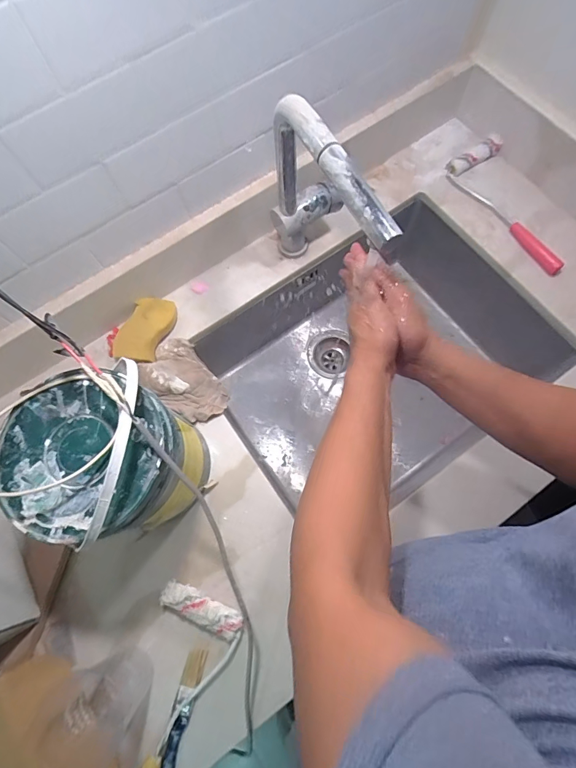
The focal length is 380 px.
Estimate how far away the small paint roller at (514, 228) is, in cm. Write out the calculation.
Edge pixels: (484, 138), (554, 277)
Real span ~ 27.7 cm
Span in pixels = sqrt((554 - 484)**2 + (277 - 138)**2) = 156 px
Distance from the camera = focal length * real span / span in pixels = 380 * 27.7 / 156 = 67.5 cm
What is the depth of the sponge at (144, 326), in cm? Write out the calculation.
Edge pixels: (163, 299), (127, 358)
Real span ~ 11.5 cm
Span in pixels = sqrt((163 - 127)**2 + (358 - 299)**2) = 69 px
Distance from the camera = focal length * real span / span in pixels = 380 * 11.5 / 69 = 63.3 cm
